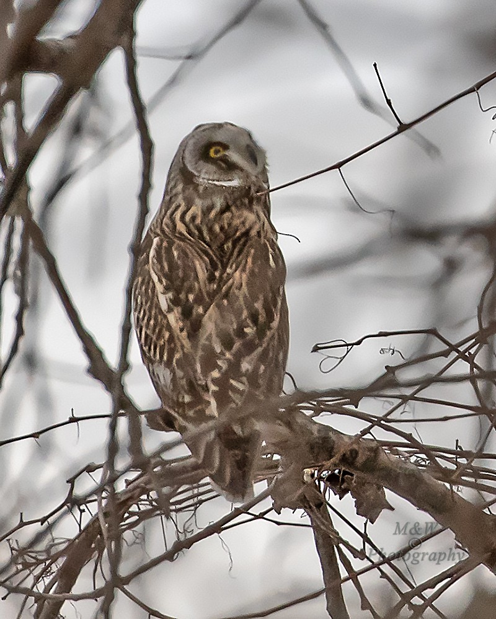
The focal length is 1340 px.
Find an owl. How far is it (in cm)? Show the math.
Location: (214, 302)
Edge pixels: (214, 122), (229, 497)
Size in pixels = √((229 − 214)² + (497 − 122)²) = 375 px
Physical size ≈ 35.0 cm
Depth = focal length × physical size ÷ size in pixels = 1340 × 35.0 ÷ 375 = 125.1 cm
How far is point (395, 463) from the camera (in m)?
1.09
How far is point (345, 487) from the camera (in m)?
1.11
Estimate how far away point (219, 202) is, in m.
1.37
